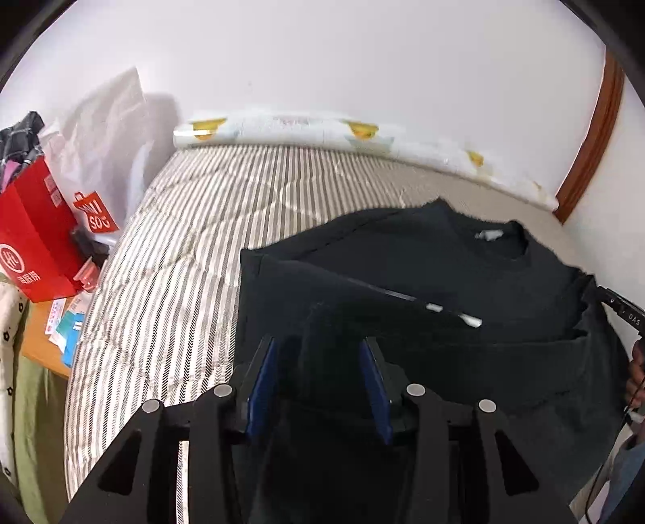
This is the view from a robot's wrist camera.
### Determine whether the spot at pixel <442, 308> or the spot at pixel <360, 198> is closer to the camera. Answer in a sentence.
Between the spot at pixel <442, 308> and the spot at pixel <360, 198>, the one closer to the camera is the spot at pixel <442, 308>.

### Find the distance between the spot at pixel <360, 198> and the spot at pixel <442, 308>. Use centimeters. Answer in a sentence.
Between the spot at pixel <360, 198> and the spot at pixel <442, 308>, the distance is 16 centimeters.

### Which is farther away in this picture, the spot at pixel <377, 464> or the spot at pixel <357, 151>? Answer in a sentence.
Given the spot at pixel <377, 464> and the spot at pixel <357, 151>, the farther one from the lens is the spot at pixel <357, 151>.

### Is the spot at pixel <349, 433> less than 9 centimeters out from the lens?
Nope

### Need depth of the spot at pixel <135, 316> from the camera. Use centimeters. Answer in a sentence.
The camera sees the spot at pixel <135, 316> at a depth of 15 centimeters.

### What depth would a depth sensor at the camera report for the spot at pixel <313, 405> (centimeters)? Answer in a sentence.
The spot at pixel <313, 405> has a depth from the camera of 13 centimeters.

